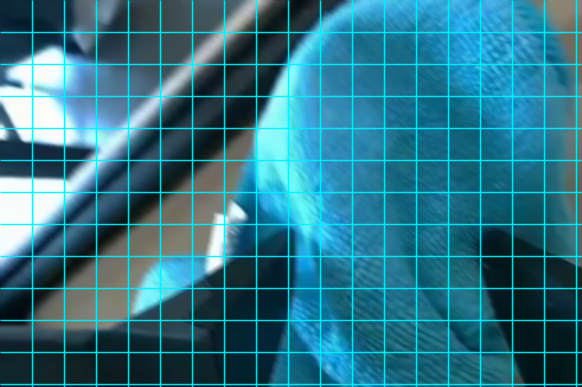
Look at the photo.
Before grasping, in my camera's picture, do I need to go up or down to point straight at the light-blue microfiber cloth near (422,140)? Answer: up
